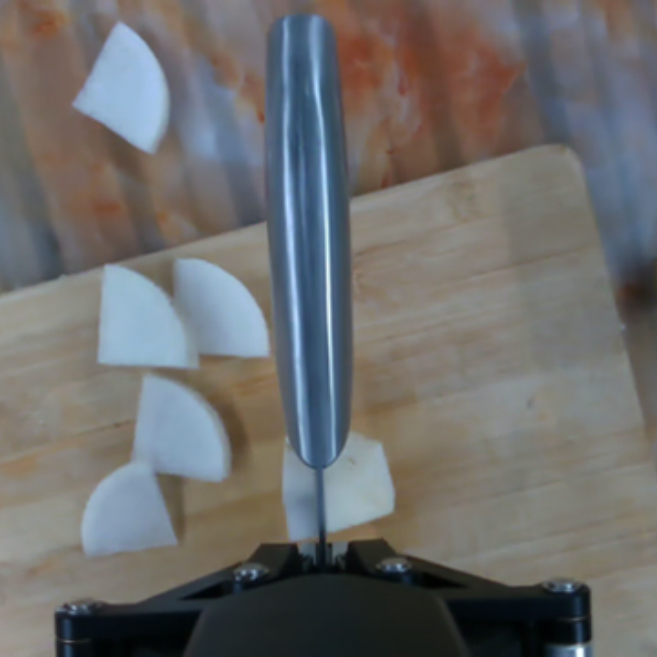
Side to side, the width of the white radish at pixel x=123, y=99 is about 3.2 cm.
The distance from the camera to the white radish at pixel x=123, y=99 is 31.4 cm.
